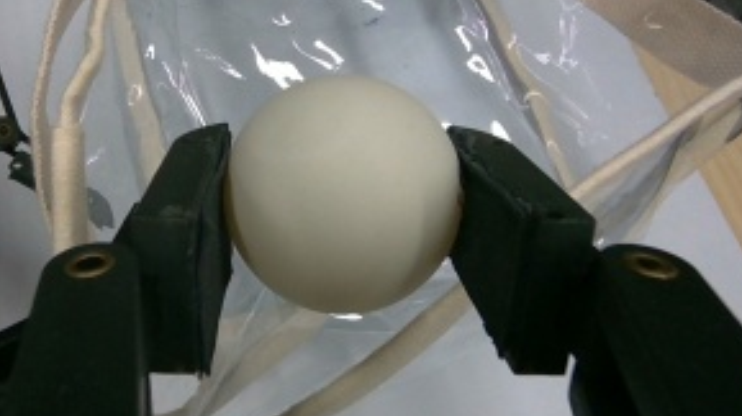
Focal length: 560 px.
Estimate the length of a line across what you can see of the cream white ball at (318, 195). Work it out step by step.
Real size ≈ 3.7 cm
Edges: (227, 195), (460, 195)
Size in pixels = 460 - 227 = 233 px
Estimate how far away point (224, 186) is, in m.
0.09
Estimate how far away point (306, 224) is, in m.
0.08
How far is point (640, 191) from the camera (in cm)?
26.4
